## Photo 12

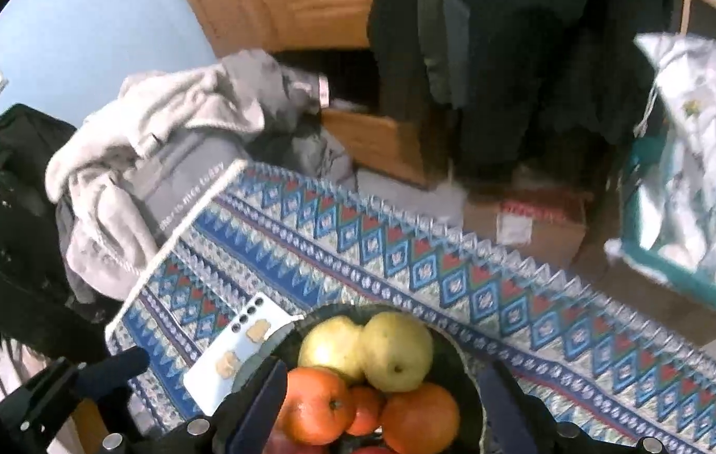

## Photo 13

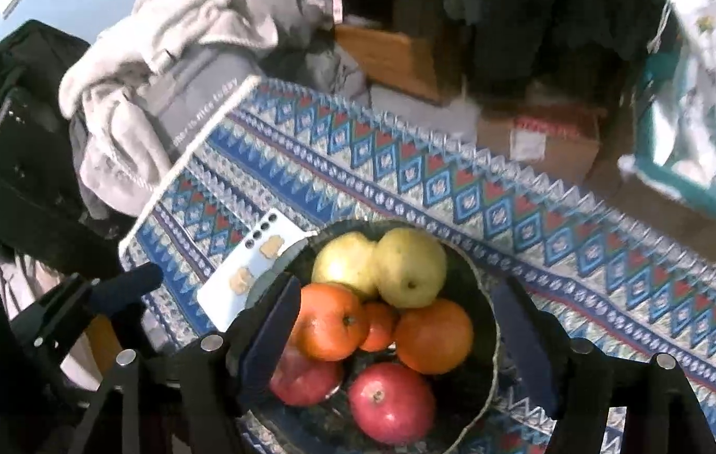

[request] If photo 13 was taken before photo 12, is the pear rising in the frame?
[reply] no
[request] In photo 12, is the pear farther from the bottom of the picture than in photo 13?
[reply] no
